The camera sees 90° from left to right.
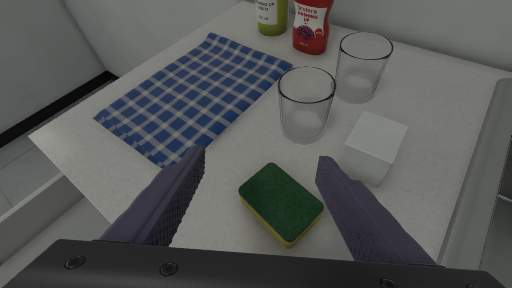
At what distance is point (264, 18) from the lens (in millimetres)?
581

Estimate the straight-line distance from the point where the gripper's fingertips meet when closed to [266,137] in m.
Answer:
0.215

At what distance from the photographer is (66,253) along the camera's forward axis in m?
0.069

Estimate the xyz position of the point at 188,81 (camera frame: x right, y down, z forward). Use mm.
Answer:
(-138, -128, 522)

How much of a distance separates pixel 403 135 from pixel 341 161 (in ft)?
0.271

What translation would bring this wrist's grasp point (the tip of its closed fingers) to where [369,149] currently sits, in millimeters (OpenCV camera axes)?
(136, -10, 108)

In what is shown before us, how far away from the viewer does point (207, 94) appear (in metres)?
0.493

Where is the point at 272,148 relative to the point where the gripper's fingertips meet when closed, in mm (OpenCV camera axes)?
(22, -9, 198)

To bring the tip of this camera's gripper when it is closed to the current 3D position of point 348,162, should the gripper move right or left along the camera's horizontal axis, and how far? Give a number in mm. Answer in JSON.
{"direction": "right", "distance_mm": 121}

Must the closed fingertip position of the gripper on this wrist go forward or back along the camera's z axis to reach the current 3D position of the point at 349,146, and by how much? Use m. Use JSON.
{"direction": "forward", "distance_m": 0.116}

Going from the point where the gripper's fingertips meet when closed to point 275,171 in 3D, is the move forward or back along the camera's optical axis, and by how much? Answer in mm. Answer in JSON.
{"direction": "forward", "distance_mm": 134}

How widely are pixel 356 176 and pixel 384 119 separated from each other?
0.282 feet

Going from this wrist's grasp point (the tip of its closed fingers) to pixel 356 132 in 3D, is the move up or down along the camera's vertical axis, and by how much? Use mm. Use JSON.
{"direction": "up", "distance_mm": 32}

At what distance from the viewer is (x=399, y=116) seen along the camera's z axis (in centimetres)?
42.7

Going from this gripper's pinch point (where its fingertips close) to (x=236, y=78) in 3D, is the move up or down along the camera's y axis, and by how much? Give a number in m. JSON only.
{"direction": "up", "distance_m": 0.149}

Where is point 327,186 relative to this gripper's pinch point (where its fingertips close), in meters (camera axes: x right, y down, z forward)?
(0.045, 0.013, -0.030)

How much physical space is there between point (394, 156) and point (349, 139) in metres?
0.055

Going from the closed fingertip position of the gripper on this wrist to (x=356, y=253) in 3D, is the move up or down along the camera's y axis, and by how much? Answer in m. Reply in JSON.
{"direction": "down", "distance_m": 0.037}

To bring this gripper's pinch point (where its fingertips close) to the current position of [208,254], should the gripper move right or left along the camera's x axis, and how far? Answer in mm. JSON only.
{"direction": "left", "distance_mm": 18}

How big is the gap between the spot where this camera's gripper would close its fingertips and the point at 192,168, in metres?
0.064
